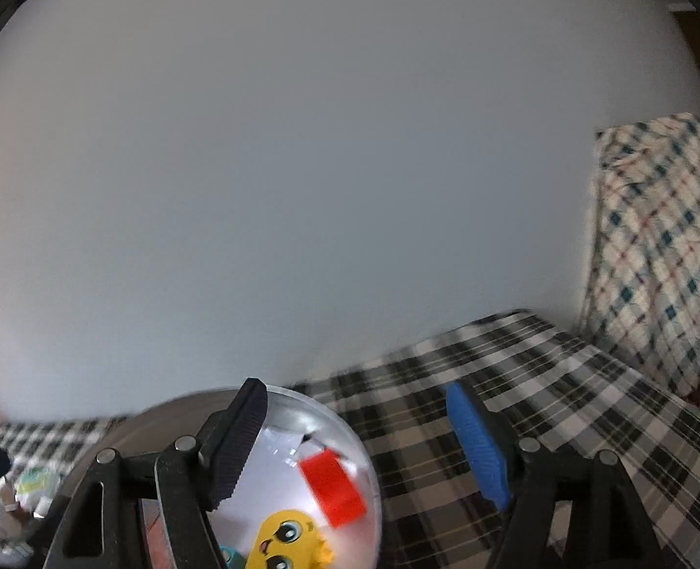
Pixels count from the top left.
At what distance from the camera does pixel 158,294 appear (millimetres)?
307 millimetres

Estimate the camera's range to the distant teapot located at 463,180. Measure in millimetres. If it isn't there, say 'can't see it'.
can't see it

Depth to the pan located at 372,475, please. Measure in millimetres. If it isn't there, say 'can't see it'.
136 millimetres

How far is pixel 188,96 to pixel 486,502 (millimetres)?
474 millimetres

